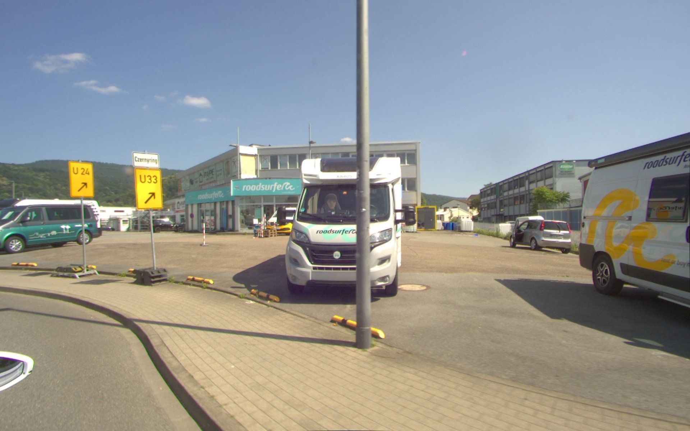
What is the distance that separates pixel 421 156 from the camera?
45.8 m

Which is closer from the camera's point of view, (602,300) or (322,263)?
(322,263)

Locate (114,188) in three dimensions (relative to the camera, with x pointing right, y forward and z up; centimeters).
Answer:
(-513, 784, 72)

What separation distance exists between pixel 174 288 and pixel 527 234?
16.7m

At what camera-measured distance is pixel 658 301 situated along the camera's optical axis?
6339 millimetres

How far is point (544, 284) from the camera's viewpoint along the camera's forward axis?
7593 millimetres

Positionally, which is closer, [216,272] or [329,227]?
[329,227]

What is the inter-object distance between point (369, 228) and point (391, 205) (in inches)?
111

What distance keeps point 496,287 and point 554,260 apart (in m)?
7.59

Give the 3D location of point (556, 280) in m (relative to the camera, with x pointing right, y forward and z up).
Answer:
(4.95, 8.25, -1.31)

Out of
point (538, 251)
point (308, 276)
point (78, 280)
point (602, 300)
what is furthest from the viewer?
point (538, 251)

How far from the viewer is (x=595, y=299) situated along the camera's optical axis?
6298mm

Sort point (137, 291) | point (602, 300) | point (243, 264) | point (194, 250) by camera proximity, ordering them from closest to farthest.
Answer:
point (602, 300), point (137, 291), point (243, 264), point (194, 250)

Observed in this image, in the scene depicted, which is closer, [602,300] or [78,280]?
[602,300]

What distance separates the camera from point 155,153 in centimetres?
831

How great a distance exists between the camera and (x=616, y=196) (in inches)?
254

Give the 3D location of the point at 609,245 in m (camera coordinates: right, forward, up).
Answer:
(4.90, 6.54, -0.41)

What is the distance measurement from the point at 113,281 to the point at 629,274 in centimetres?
1088

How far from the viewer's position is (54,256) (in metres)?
12.9

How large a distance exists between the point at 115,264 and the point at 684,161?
1322 centimetres

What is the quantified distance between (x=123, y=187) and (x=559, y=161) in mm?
62286

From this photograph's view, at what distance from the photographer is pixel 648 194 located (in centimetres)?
563

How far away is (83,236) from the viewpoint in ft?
56.6
